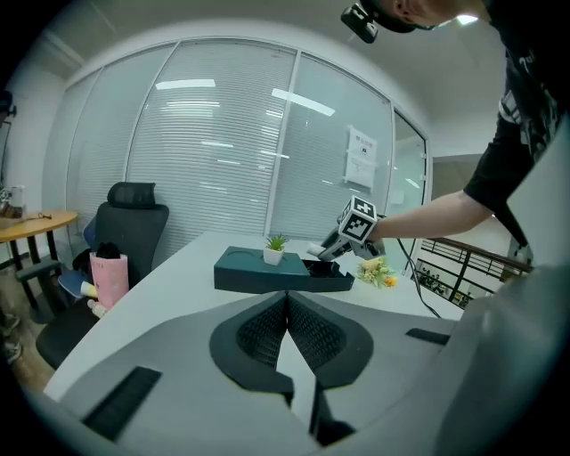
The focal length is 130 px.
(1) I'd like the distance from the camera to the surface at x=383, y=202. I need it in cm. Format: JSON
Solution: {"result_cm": 117.6}
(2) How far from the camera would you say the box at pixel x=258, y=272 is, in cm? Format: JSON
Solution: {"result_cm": 31.8}
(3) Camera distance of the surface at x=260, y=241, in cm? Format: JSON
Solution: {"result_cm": 79.5}
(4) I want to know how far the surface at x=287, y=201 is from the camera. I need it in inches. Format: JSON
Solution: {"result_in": 37.1}
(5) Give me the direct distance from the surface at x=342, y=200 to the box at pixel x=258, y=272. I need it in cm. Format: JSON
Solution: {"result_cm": 96.7}
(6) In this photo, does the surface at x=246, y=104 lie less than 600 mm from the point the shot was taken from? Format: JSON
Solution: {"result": false}
